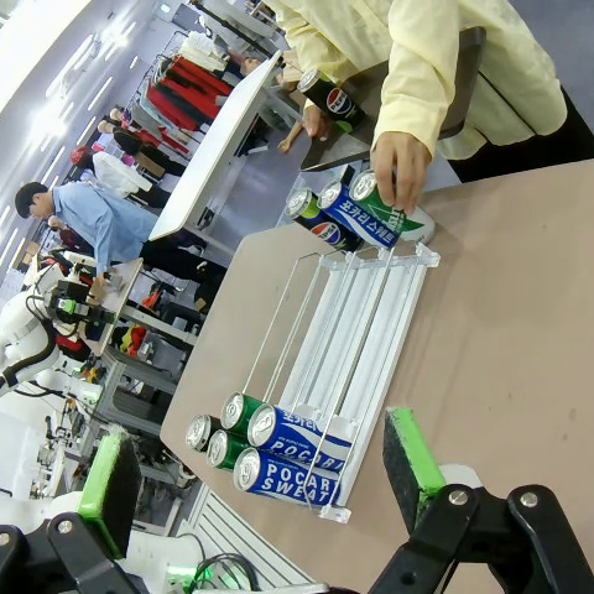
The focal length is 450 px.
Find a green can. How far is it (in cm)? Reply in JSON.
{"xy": [416, 228], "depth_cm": 62.1}
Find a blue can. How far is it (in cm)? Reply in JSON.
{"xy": [261, 473], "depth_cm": 48.4}
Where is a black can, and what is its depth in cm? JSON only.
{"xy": [317, 87], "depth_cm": 70.0}
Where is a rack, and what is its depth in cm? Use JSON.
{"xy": [349, 324], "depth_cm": 68.5}
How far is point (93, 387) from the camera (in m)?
2.369
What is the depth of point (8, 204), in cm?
370.6
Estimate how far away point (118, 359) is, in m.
2.517
